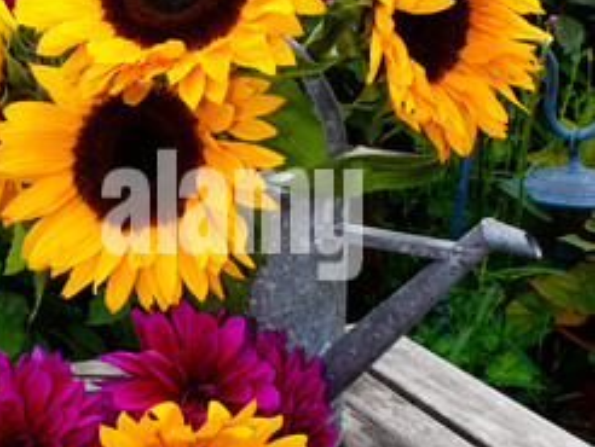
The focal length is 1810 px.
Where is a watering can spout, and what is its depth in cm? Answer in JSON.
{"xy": [414, 291], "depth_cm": 115.2}
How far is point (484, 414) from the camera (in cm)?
138.9
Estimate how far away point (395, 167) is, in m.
1.119
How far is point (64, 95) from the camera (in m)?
1.025
